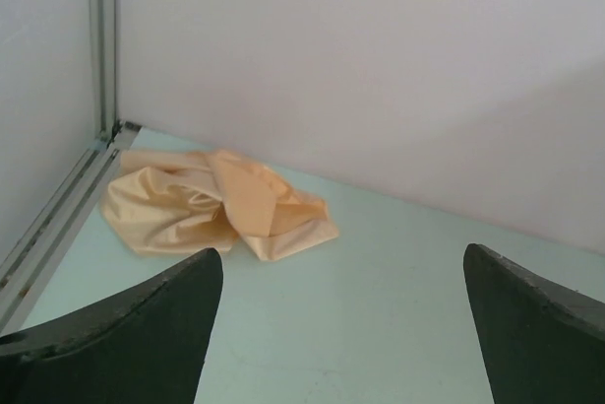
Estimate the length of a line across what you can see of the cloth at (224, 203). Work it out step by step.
True span ≈ 35.8 cm
Endpoints: (103, 199), (327, 208)
Span in the image = √((327 - 103)² + (208 - 199)²) = 224 px
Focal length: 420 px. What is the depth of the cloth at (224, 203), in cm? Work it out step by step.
Distance from the camera = focal length · true span / span in the image = 420 · 35.8 / 224 = 67.1 cm
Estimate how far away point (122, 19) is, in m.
0.637
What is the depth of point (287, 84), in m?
0.713
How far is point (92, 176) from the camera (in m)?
0.668
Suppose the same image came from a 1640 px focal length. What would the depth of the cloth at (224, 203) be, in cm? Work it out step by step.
Distance from the camera = focal length · true span / span in the image = 1640 · 35.8 / 224 = 262.1 cm
